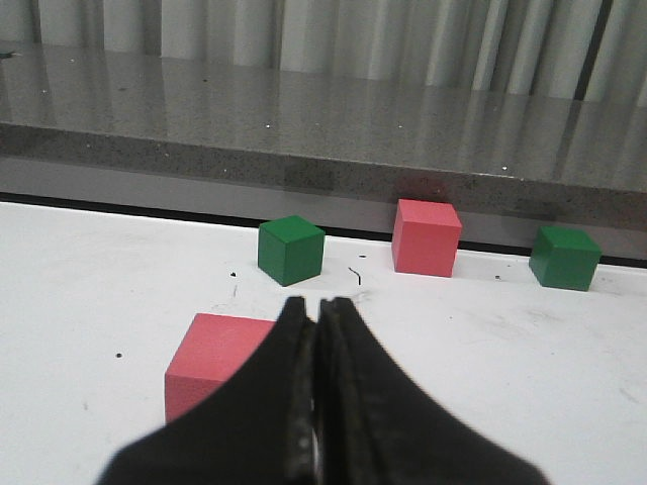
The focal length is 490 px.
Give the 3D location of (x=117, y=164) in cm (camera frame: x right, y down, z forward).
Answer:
(-24.0, -6.5, 57.9)

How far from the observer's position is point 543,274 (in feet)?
1.718

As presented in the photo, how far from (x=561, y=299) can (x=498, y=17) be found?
0.752 meters

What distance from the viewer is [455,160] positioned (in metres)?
0.595

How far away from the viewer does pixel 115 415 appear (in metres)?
0.323

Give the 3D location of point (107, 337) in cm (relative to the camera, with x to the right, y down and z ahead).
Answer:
(-17.0, 9.3, 39.3)

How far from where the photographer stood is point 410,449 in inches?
2.48

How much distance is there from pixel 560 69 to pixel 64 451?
1.127 m

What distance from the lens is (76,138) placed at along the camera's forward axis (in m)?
0.569

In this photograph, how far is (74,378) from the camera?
35.0 centimetres

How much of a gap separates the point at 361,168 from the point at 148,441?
0.507 meters

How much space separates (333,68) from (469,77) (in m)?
0.309

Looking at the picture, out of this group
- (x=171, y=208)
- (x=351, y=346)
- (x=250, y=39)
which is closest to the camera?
(x=351, y=346)

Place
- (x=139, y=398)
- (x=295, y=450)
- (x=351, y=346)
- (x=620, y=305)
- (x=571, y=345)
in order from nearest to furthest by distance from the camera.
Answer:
(x=295, y=450)
(x=351, y=346)
(x=139, y=398)
(x=571, y=345)
(x=620, y=305)

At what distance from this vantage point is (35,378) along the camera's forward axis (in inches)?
13.66

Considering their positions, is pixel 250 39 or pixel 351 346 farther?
pixel 250 39

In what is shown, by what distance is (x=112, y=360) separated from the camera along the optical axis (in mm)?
370

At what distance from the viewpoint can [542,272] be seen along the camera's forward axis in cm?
52.7

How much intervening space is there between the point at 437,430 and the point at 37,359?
0.378 metres

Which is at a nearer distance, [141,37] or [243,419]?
[243,419]

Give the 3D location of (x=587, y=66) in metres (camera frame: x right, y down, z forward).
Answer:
(0.570, -0.334, 1.083)

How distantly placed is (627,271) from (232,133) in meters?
0.491

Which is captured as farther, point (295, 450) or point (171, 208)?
point (171, 208)
